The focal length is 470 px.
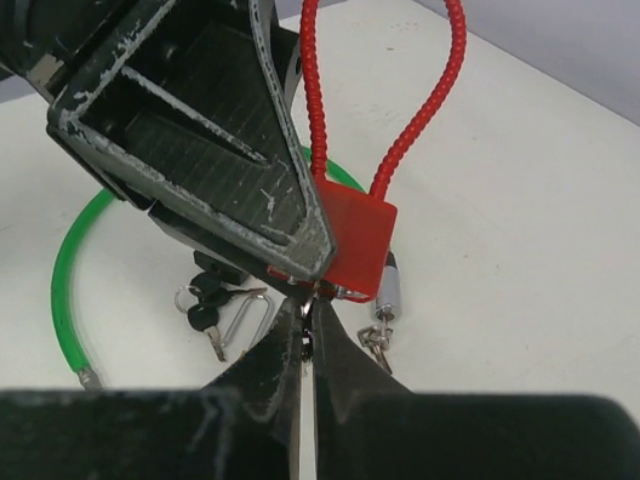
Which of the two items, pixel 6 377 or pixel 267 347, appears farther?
pixel 6 377

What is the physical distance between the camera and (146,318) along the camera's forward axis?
0.36 metres

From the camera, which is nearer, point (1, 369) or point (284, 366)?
point (284, 366)

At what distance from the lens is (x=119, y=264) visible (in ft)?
1.28

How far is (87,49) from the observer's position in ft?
0.45

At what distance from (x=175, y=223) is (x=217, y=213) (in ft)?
0.14

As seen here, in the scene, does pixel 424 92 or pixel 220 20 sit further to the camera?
pixel 424 92

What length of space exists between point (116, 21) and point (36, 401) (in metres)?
0.14

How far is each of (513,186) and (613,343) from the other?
0.576ft

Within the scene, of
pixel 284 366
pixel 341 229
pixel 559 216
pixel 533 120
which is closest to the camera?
pixel 284 366

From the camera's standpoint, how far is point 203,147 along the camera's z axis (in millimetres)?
140

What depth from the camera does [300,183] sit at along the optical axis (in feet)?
0.45

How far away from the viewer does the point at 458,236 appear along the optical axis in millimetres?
421

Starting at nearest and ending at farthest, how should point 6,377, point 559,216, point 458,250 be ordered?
1. point 6,377
2. point 458,250
3. point 559,216

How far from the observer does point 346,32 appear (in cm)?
66.6

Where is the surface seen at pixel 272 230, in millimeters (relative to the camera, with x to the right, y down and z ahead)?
(-13, -2, 132)

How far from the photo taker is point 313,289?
14.4 centimetres

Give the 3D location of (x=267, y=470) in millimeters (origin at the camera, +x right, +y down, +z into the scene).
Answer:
(-6, 26, 51)

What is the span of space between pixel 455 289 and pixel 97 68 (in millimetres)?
319

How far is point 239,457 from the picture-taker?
3.6cm

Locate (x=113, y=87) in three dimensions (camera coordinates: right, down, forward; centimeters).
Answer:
(-5.8, -4.3, 13.2)

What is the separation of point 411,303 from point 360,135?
0.22m

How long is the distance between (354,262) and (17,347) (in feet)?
1.04
